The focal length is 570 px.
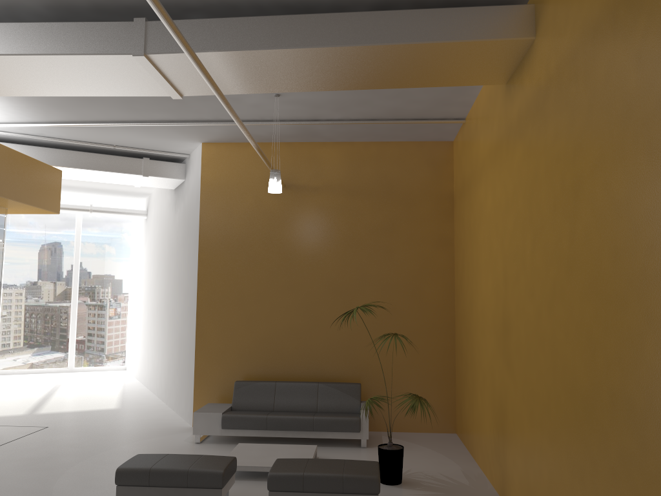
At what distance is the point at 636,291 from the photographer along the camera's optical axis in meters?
2.89

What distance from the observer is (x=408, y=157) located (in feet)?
29.7

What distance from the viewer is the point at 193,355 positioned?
29.6ft

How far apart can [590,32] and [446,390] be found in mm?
6240

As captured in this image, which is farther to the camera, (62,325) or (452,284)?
(62,325)

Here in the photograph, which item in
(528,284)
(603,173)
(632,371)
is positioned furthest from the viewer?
(528,284)

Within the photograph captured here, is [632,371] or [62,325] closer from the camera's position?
[632,371]

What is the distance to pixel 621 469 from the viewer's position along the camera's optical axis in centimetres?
305

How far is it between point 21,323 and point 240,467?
11.3m

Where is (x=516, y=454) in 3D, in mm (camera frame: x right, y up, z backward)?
(1682, -1862, -5169)

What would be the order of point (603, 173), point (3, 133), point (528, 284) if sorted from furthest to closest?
1. point (3, 133)
2. point (528, 284)
3. point (603, 173)

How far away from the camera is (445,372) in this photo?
8705 millimetres

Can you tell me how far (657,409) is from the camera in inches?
106

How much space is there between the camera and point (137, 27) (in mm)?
4855

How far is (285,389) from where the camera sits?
8.44 m

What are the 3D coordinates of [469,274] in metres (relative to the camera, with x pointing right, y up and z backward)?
(1.84, -0.35, -7.57)

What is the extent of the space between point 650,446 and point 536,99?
2.86 m

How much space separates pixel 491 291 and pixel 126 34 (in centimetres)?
439

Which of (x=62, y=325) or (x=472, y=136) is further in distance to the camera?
(x=62, y=325)

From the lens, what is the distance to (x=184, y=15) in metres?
5.17

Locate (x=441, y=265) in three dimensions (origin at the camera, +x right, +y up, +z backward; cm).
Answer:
(171, -26, -886)

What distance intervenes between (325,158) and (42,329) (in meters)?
10.4

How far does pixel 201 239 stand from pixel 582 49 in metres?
6.71
